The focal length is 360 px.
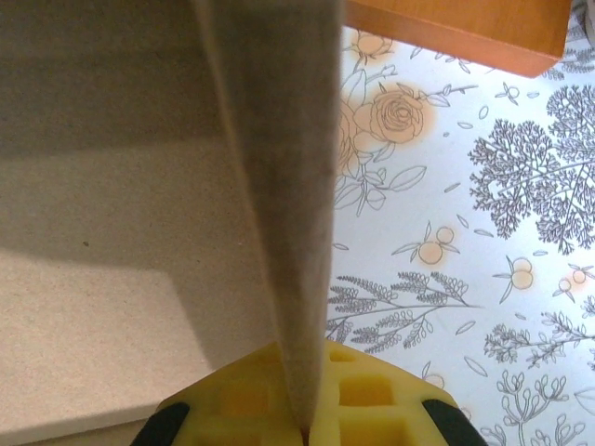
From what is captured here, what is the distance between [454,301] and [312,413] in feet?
0.431

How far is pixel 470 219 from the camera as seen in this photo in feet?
0.570

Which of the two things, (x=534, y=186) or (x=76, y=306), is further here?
(x=534, y=186)

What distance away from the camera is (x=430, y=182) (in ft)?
0.569

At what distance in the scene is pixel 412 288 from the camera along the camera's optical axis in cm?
16.8

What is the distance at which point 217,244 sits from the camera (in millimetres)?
145

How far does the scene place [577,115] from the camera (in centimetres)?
18.4

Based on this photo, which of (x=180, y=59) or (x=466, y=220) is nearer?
(x=180, y=59)

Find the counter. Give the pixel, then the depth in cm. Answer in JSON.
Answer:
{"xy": [483, 279], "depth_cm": 17.2}

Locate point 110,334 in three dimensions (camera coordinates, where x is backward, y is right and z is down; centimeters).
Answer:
(-14.2, -7.5, 4.4)

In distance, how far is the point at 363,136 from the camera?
6.77 inches

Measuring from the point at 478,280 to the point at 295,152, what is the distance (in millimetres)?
129

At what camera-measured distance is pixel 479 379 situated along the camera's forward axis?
167mm

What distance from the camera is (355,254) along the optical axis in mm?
167

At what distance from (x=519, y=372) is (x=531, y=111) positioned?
0.128 m

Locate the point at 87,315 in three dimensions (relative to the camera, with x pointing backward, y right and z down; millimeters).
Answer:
(-141, -83, 36)

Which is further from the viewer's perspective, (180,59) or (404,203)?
(404,203)

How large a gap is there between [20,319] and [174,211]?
0.072 m
